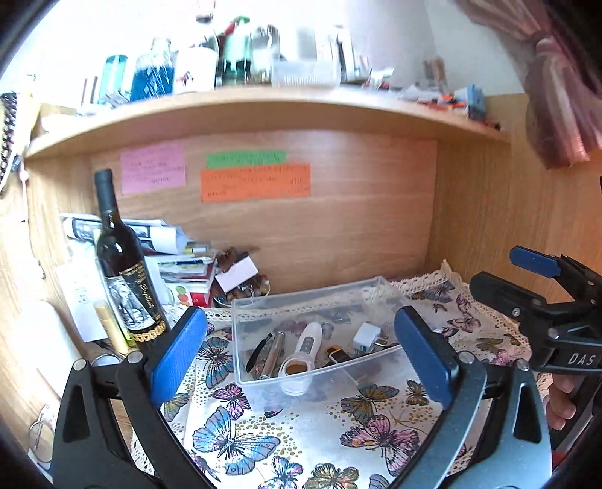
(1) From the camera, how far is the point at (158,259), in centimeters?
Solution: 31.5
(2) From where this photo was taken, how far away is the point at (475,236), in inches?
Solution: 14.8
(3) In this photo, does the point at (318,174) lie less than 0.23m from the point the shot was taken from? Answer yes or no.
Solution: no
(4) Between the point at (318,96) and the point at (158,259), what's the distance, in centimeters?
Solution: 31.9
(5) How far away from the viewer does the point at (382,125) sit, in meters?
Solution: 0.322
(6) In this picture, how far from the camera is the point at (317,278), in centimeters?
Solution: 50.6
